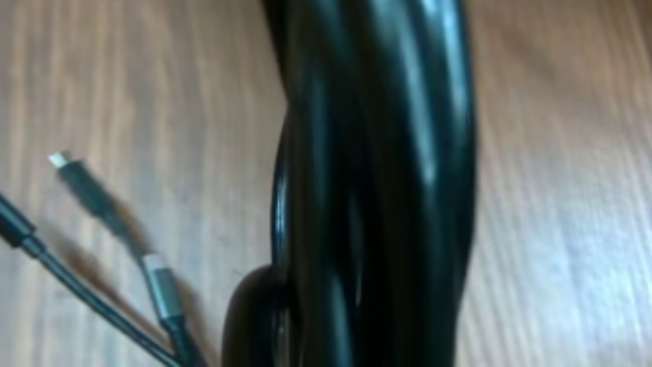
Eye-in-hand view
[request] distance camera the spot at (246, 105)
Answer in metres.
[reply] Approx. 0.319 m.
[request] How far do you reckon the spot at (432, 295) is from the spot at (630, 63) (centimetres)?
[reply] Approx. 34.8 cm.
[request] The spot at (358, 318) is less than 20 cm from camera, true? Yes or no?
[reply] Yes.
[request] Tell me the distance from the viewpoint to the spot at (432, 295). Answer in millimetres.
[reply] Approx. 61 mm.
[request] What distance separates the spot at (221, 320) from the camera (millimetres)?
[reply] Approx. 289 mm.
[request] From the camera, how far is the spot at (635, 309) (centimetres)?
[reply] Approx. 31.6 cm.
